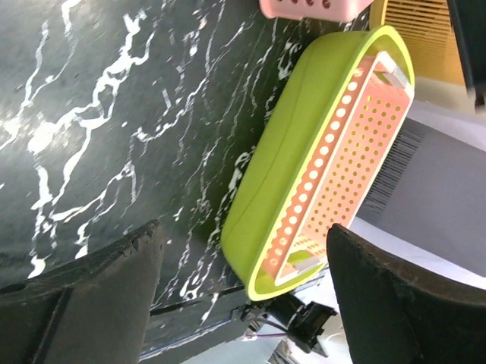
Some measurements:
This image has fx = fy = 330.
Does the hand's line of travel pass the basket at pixel x=348, y=94 at a distance of 2 inches or less?
(A) No
(B) Yes
Answer: A
I want to know how far the basket at pixel x=348, y=94 is from the camera.
(A) 23.6 inches
(B) 13.8 inches
(C) 8.0 inches
Answer: B
